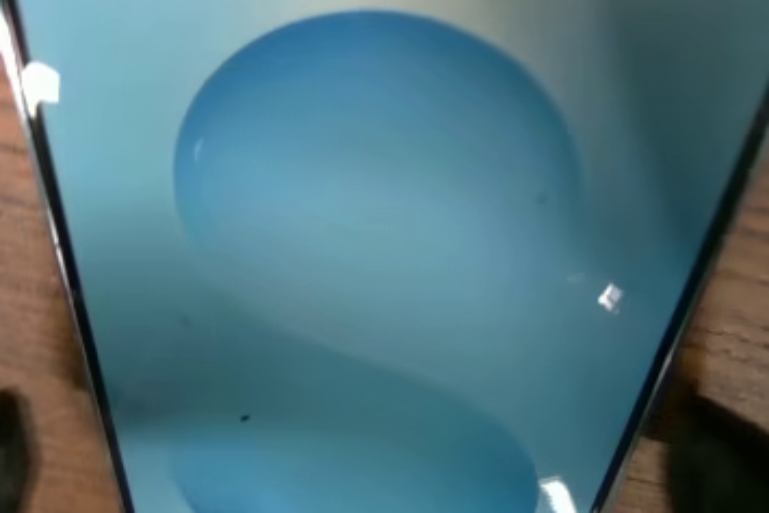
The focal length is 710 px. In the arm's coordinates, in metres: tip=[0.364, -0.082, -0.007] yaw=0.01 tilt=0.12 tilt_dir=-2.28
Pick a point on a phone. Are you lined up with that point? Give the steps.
Phone: at (410, 22)
Going straight down, the gripper lands at: (353, 427)
Error right in the image: about 0.006 m
Error up in the image: about 0.057 m
Image right, in the arm's axes = (cos(yaw), sin(yaw)) = (cos(0.01), sin(0.01)) = (1.000, 0.010)
Image up, in the arm's axes = (-sin(yaw), cos(yaw)) = (-0.010, 1.000)
Move = error right * image right + error up * image up = 0.006 * (1.000, 0.010) + 0.057 * (-0.010, 1.000) = (0.005, 0.057) m
New position = tip + move = (0.364, -0.082) + (0.005, 0.057) = (0.369, -0.025) m
Distance to move = sqrt(0.005^2 + 0.057^2) = 0.057 m
Lined up (within 0.02 m)? 0.057 >= 0.02, so no
